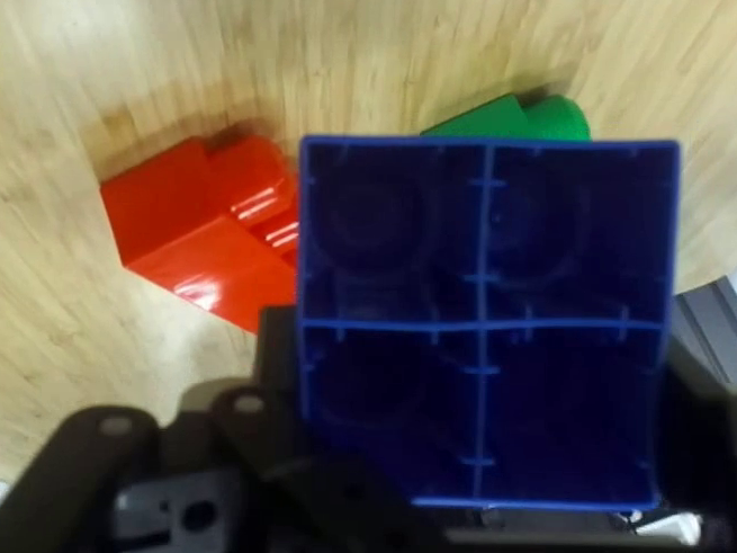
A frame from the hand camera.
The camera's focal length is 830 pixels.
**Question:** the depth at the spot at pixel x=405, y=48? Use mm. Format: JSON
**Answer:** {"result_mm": 255}

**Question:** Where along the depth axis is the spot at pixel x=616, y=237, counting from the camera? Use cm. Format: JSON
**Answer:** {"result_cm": 13.9}

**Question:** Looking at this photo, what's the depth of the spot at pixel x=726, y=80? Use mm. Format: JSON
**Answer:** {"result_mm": 368}

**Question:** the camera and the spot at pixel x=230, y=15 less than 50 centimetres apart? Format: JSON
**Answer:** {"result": true}

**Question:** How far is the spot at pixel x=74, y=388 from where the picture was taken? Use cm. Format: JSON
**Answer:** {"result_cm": 42.9}

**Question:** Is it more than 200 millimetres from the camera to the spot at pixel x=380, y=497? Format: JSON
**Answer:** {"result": false}

